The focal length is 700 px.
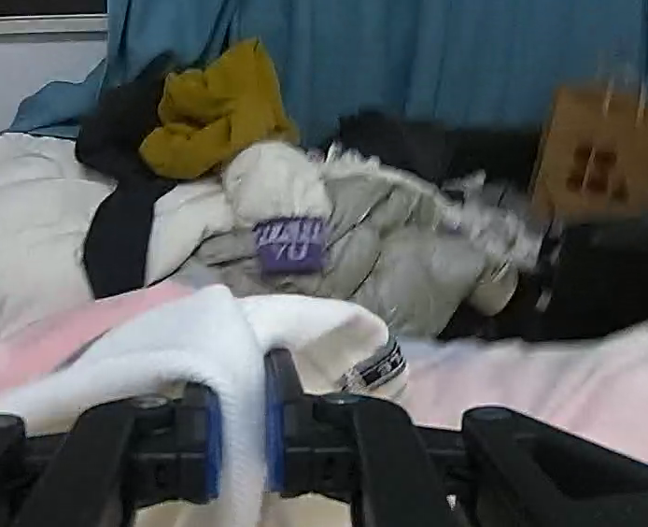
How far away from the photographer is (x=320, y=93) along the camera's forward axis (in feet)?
5.06

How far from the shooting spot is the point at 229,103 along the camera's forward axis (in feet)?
3.66

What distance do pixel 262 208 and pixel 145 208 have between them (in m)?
0.18

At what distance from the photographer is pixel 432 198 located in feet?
3.69

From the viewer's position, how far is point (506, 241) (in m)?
1.28

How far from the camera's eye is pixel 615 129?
1.41m

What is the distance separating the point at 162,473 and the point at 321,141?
1.45m

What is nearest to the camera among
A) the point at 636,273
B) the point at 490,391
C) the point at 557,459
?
the point at 557,459

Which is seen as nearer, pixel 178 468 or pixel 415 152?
pixel 178 468

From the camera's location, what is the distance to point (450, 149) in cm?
150.7

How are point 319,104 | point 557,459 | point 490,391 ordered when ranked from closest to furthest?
point 557,459 < point 490,391 < point 319,104

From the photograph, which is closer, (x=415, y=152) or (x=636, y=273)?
(x=636, y=273)

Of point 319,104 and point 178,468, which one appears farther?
point 319,104

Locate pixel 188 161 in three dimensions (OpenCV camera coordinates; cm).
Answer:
(-21.3, -16.1, 108.0)

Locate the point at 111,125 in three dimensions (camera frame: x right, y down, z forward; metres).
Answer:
(-0.371, -0.242, 1.172)

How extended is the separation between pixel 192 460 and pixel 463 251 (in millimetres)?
1022

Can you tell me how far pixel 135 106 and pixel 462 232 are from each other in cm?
61.1

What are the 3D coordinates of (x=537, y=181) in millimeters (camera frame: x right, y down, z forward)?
(489, -179, 1535)

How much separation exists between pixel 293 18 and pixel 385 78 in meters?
0.26

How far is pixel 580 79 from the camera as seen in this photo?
1686 millimetres

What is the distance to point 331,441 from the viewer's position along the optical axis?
0.10 meters

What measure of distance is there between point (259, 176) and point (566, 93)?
2.640ft

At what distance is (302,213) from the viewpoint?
101.8 cm
